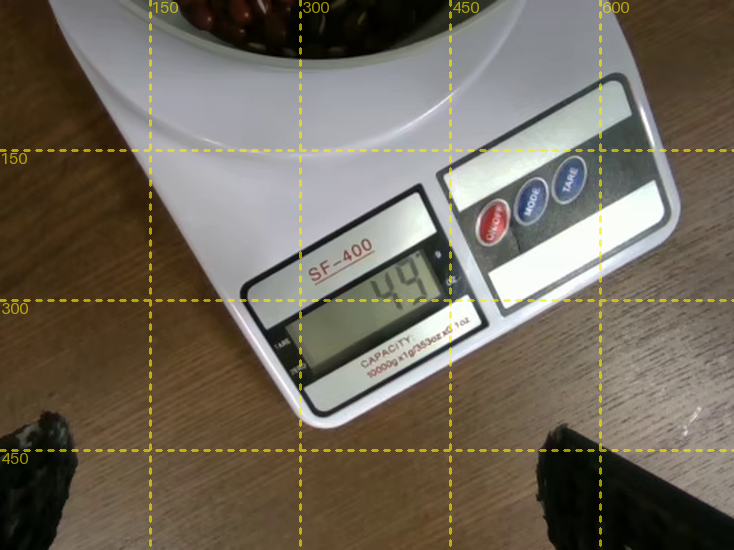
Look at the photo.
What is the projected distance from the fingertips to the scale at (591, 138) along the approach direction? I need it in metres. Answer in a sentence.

In the gripper's forward direction, the gap from the tips to the scale at (591, 138) measures 0.094 metres.

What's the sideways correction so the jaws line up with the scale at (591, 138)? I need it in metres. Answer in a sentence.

Taken left-right from the claw, the scale at (591, 138) is located 0.091 metres to the right.

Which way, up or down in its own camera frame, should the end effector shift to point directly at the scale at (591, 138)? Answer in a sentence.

Judging by the wrist camera, the tool tip reaches alignment with the scale at (591, 138) by moving up.

